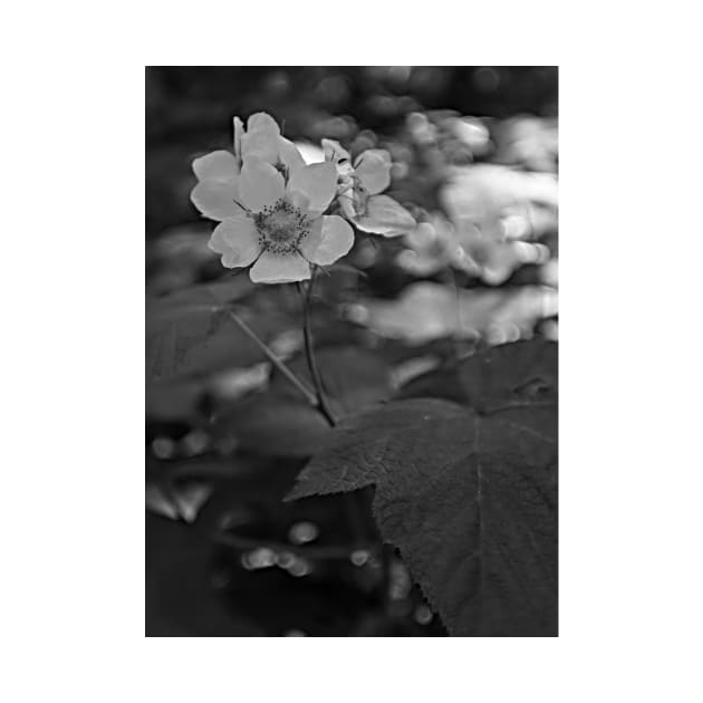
**Question:** From the camera, how far is the flower petal @ <385, 218>? In m, please.
**Answer:** From where the picture was taken, the flower petal @ <385, 218> is about 0.445 meters away.

**Question:** I'd like the distance from the camera to the stem @ <311, 354>. In m, please.
**Answer:** Along the camera's viewing axis, the stem @ <311, 354> is 0.425 meters out.

**Question:** Going by depth from the camera, is the point at <352, 363> the nearer one relative to the large maple-like leaf @ <464, 492>? True or false?
**Answer:** False

**Question:** For this image, is the point at <237, 103> less than 1.6 meters away from the camera? True or false?
**Answer:** True

**Question:** How far do you reckon the stem @ <311, 354> is from the flower petal @ <385, 218>? In m, please.
**Answer:** The straight-line distance between the stem @ <311, 354> and the flower petal @ <385, 218> is 0.057 meters.

**Question:** What's the depth of the point at <286, 218> in this frame? In m, please.
**Answer:** Looking through the camera, the point at <286, 218> is about 0.412 meters away.

**Question:** Distance of the point at <317, 234> from the lens? In m, please.
**Answer:** Relative to the camera, the point at <317, 234> sits at a depth of 0.413 meters.

**Question:** I'd like to know the distance between the large maple-like leaf @ <464, 492> and the point at <286, 218>. In m, please.
**Answer:** Taking depth into account, the large maple-like leaf @ <464, 492> and the point at <286, 218> are 0.106 meters apart.

